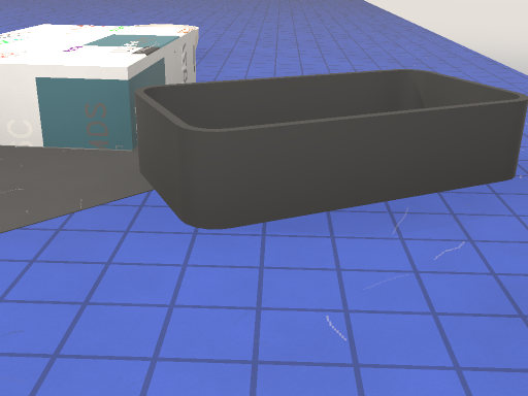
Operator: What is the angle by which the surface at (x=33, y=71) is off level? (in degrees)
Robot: Around 90 degrees
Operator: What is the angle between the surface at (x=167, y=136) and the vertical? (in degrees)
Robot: Around 0 degrees
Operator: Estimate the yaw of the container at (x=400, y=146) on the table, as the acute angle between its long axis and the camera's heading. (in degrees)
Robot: Around 65 degrees
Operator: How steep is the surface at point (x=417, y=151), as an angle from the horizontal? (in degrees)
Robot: Around 90 degrees
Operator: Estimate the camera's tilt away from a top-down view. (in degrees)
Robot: Around 69 degrees
